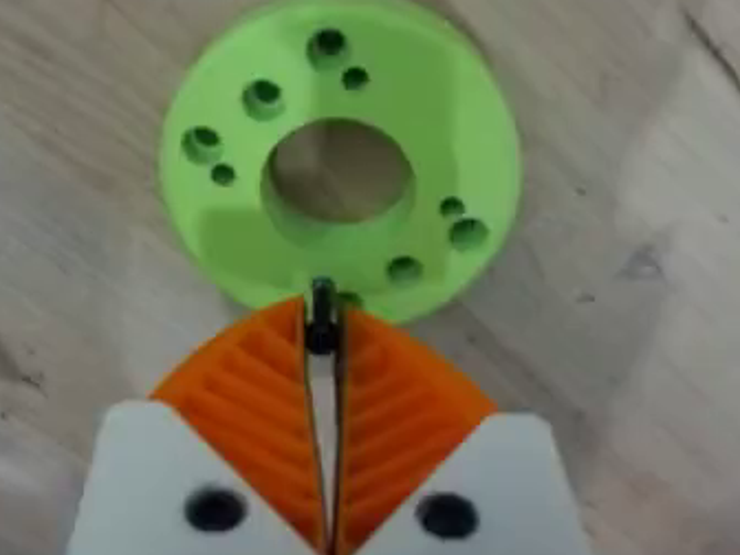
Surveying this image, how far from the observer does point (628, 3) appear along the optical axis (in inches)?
7.54

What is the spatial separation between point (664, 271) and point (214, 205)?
12.5 cm

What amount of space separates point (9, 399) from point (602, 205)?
19.4 cm

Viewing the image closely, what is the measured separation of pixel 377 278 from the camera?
220 millimetres

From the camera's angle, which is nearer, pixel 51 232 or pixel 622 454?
pixel 51 232

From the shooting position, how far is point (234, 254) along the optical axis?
0.711 ft

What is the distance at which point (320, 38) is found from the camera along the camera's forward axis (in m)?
0.180

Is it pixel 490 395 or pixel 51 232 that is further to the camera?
pixel 490 395

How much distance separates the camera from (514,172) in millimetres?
197

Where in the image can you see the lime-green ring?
[338,153]

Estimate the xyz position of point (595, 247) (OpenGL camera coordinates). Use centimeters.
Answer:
(6.1, 0.8, -22.6)

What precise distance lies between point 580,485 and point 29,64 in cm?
21.4

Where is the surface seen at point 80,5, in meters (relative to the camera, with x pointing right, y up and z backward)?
(-0.070, 0.065, -0.191)

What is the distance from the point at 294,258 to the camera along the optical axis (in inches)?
8.58

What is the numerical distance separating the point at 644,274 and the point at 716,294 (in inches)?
0.86

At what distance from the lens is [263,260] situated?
21.7 centimetres

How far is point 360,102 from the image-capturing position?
7.60 inches

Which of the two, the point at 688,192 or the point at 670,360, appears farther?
the point at 670,360
